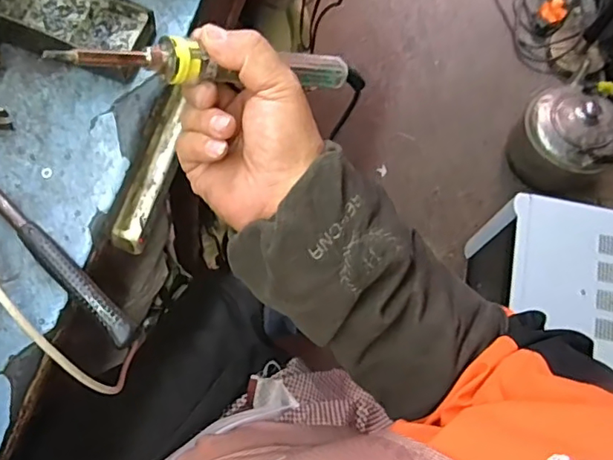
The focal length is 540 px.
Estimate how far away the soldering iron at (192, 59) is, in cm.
34.5
